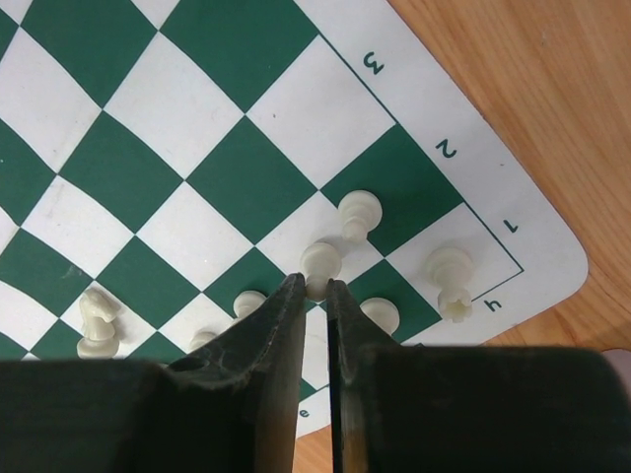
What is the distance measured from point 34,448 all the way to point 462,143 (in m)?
0.136

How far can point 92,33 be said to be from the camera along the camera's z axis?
0.143m

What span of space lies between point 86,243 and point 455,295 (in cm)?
15.5

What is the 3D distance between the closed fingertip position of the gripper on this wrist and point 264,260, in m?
0.034

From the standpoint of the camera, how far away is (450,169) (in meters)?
0.144

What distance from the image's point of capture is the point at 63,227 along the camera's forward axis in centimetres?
18.5

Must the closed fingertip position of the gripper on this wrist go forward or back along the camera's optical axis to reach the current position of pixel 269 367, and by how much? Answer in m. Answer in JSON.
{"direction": "back", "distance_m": 0.074}

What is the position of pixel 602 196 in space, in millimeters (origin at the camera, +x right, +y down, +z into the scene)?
(98, -14, 140)

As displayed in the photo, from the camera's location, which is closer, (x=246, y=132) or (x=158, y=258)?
(x=246, y=132)

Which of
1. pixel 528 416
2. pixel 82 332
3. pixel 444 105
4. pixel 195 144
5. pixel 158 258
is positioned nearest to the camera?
pixel 528 416

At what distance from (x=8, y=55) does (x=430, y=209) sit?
0.160 meters

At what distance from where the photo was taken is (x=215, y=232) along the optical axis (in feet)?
0.567

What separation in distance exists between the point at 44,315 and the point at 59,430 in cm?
21.9

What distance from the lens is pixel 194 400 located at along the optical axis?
1.80 inches

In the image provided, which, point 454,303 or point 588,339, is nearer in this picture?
point 454,303

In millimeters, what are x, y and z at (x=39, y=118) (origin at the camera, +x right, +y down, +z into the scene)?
(-104, -45, 162)

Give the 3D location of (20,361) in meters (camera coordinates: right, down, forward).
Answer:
(-0.024, 0.010, 0.035)

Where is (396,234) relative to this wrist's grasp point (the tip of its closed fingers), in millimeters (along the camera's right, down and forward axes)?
(31, -18, 9)

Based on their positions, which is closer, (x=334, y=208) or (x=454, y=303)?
(x=454, y=303)

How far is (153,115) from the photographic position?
0.503 feet

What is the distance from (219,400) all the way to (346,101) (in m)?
0.114

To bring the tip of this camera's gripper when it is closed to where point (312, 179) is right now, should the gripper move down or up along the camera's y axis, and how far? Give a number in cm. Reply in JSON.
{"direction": "up", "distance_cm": 3.8}

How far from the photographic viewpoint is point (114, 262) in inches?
7.47

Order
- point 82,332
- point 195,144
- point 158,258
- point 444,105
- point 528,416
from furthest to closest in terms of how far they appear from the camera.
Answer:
1. point 82,332
2. point 158,258
3. point 195,144
4. point 444,105
5. point 528,416

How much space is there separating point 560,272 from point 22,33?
0.689 feet

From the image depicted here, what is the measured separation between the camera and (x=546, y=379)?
0.032 meters

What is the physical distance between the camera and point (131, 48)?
0.470 feet
